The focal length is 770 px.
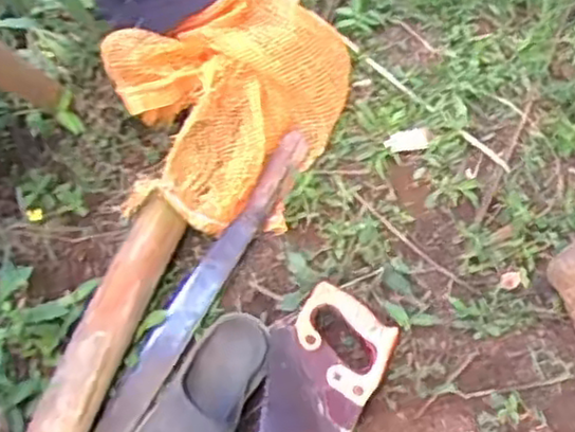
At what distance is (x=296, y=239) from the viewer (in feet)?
3.18

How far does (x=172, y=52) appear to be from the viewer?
982 millimetres

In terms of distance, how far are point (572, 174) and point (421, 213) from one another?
0.676 ft

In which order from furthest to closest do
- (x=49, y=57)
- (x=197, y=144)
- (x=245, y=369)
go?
1. (x=49, y=57)
2. (x=197, y=144)
3. (x=245, y=369)

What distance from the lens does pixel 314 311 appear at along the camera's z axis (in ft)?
2.92

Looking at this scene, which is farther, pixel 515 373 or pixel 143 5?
pixel 143 5

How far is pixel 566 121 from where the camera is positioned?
3.398ft

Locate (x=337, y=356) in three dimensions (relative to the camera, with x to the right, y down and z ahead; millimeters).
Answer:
(57, 159, 874)

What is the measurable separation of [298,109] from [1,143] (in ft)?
1.29

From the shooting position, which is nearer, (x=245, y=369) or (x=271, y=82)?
(x=245, y=369)

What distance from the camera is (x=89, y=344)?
836mm

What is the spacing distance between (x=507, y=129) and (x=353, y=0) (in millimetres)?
310

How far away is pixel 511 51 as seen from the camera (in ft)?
3.64

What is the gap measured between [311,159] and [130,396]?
0.38m

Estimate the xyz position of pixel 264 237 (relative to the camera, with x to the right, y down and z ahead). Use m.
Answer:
(-0.028, 0.027, 0.967)

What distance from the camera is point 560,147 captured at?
1.01 meters

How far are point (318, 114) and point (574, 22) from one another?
42.1cm

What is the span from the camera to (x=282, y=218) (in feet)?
3.20

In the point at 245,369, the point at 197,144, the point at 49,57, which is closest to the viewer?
the point at 245,369

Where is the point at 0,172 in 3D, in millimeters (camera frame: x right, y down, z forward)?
(-358, -55, 966)

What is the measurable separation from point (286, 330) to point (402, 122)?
347 millimetres

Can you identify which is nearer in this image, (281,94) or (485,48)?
(281,94)

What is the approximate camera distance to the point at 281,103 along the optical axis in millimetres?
1024
